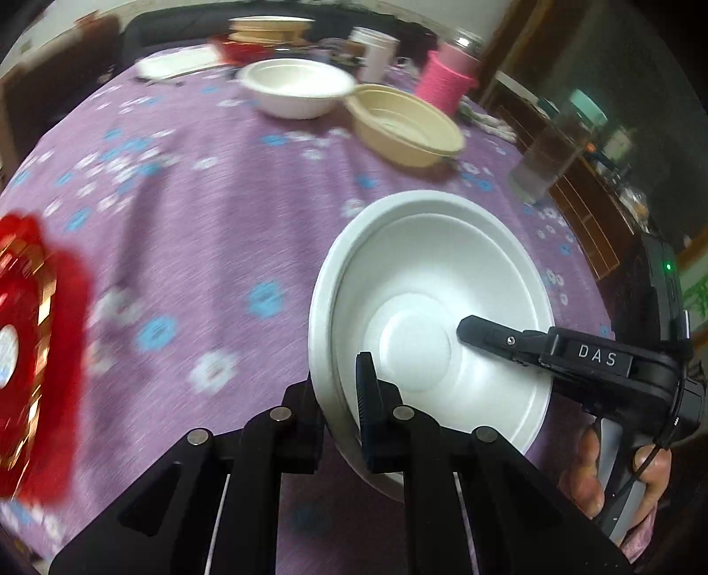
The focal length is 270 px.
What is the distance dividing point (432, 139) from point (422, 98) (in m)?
0.133

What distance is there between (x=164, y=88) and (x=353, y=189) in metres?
0.351

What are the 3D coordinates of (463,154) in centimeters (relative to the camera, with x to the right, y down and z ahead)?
(18.3, -20.2, 34.0)

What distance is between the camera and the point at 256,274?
0.546 feet

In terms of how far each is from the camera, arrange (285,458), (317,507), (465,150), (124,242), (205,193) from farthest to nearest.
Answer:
(465,150) → (205,193) → (124,242) → (317,507) → (285,458)

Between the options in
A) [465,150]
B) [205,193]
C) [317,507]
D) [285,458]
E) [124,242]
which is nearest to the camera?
[285,458]

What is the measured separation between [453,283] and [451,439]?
0.113 metres

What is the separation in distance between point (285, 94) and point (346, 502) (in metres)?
0.318

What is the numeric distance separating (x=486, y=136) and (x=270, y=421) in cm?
56.2

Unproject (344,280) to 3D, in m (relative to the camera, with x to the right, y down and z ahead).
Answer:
(0.002, -0.004, 0.116)

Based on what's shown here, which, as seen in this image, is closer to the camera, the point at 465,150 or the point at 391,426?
the point at 391,426

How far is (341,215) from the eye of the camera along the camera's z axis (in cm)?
21.0

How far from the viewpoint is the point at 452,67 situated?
0.288 meters

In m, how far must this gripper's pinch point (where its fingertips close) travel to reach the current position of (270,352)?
0.042

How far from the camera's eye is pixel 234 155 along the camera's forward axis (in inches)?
8.43

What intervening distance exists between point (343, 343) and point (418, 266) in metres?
0.067

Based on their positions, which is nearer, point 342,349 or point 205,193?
point 342,349

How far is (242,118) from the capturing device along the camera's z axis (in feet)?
0.807

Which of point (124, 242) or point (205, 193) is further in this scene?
point (205, 193)

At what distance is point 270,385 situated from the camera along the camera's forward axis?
0.137m

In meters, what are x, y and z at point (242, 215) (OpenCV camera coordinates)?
(-0.072, -0.055, 0.185)

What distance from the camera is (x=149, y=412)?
10.8 cm

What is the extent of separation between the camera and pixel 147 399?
11.1cm

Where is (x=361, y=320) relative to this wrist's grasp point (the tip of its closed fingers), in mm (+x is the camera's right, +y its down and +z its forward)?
(11, -19, 9)

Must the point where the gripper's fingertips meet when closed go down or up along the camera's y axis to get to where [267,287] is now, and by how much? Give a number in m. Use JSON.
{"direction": "up", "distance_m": 0.036}

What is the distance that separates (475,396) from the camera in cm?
13.8

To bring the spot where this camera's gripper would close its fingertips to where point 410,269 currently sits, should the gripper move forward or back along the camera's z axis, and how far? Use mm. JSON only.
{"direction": "forward", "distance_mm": 24}
